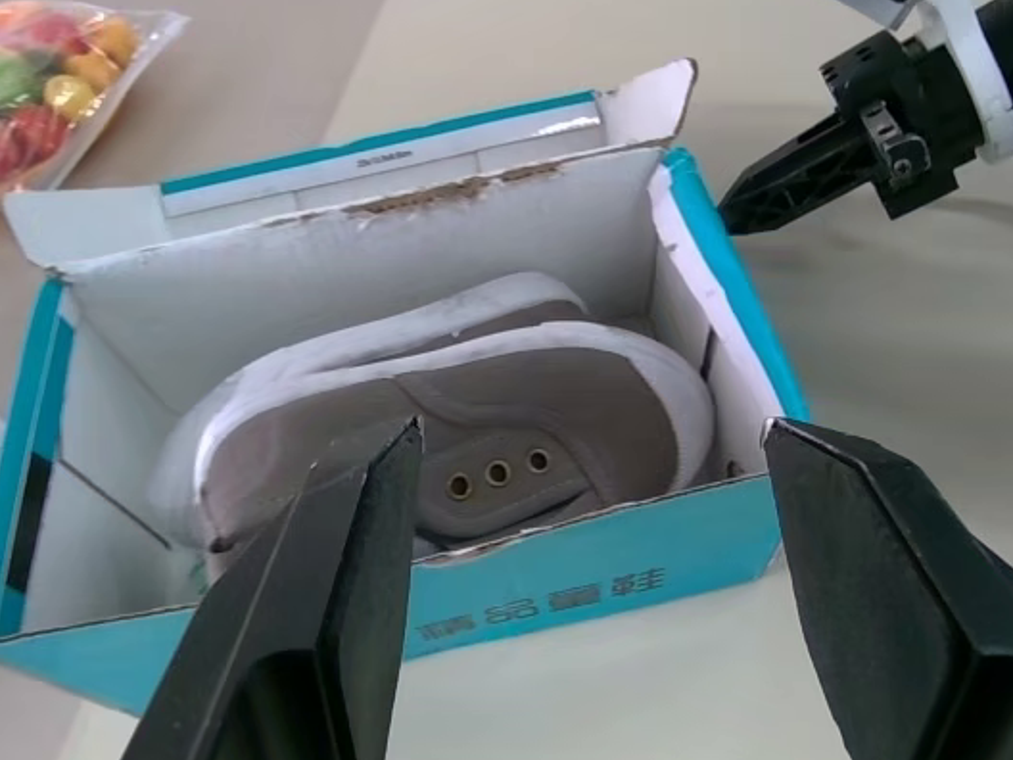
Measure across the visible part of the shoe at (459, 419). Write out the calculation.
Physical size: about 17.4 cm
Endpoints: (155, 502), (681, 360)
Size in the image = sqrt((681 - 155)^2 + (502 - 360)^2) = 545 px
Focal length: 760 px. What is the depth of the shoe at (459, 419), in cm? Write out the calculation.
Distance from the camera = focal length * physical size / size in the image = 760 * 17.4 / 545 = 24.3 cm
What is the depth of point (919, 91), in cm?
24.7
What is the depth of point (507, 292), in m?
0.249
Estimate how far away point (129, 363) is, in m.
0.261
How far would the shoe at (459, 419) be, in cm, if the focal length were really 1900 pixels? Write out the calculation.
Distance from the camera = focal length * physical size / size in the image = 1900 * 17.4 / 545 = 60.7 cm
